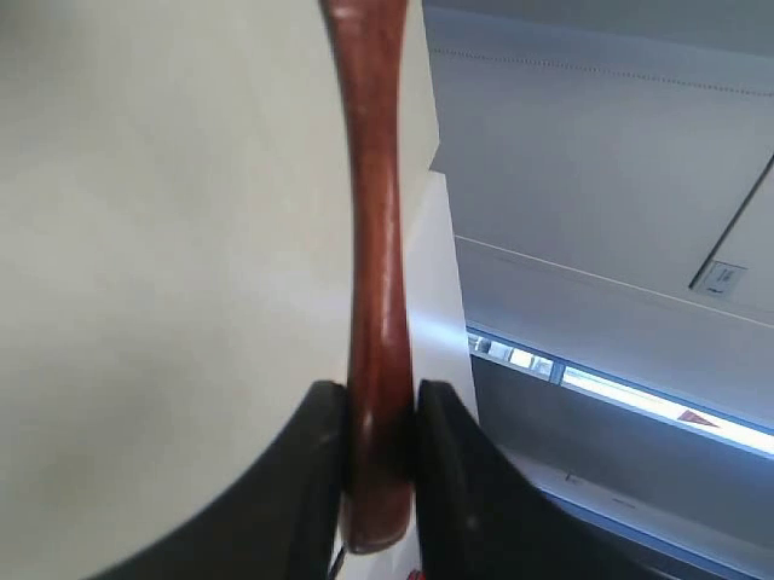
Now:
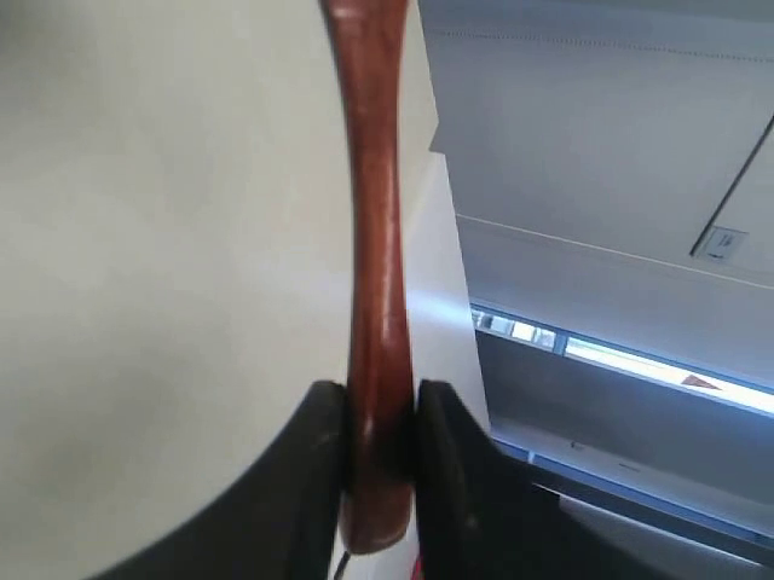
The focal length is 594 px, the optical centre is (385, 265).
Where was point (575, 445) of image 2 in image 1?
[570, 478]
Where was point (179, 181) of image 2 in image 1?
[173, 181]
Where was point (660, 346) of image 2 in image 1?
[659, 379]
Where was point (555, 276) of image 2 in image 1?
[554, 304]
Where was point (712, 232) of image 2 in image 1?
[712, 266]
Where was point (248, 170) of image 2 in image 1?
[244, 175]
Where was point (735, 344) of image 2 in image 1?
[734, 381]
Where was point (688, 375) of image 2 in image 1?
[685, 410]
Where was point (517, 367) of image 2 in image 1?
[513, 396]
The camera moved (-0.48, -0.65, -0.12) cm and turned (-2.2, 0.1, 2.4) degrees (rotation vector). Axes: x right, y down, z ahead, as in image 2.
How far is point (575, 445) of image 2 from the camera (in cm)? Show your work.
Same point in image 1: (570, 478)
Lens distortion: small
Without the rotation = (570, 478) rotated by (2.2, -0.1, -2.4) degrees = (575, 445)
Disparity in x = 575 - 575 = 0 px, too small to triangulate
Depth ≈ 314.8 cm
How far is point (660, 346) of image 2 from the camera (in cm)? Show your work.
Same point in image 1: (659, 379)
Lens distortion: small
Without the rotation = (659, 379) rotated by (2.2, -0.1, -2.4) degrees = (660, 344)
Disparity in y = 344 - 346 = -2 px, too small to triangulate
Depth ≈ 189.8 cm
